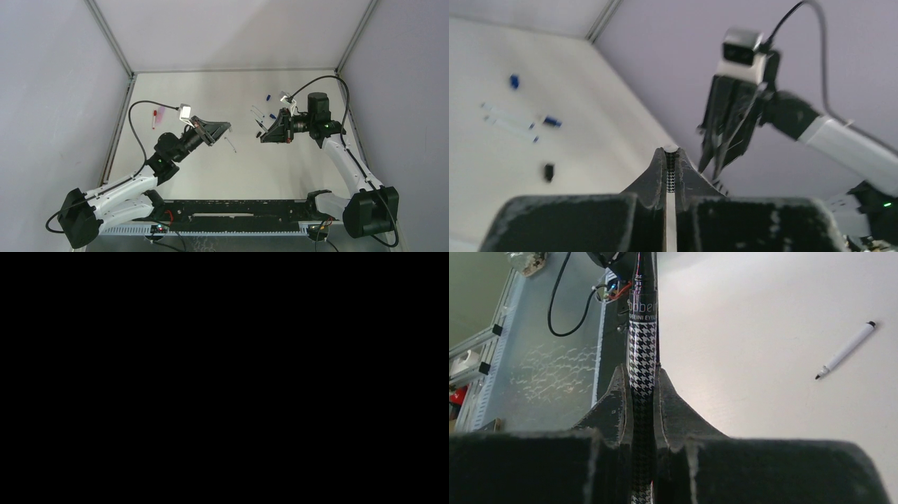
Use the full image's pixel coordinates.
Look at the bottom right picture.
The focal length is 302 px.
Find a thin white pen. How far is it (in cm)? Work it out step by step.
Pixel: (846, 349)
Opposite edges: (817, 379), (874, 322)
Apparent size = √((874 - 817)² + (379 - 322)²) = 81 px
Physical size ≈ 8.9 cm
Distance from the camera = focal length × physical size / apparent size = 302 × 8.9 / 81 = 33.2 cm
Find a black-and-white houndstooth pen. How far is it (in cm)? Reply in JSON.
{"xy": [643, 335], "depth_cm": 10.1}
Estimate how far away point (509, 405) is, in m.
0.65
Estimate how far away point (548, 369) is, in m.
0.63
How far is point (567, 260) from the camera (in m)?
0.79
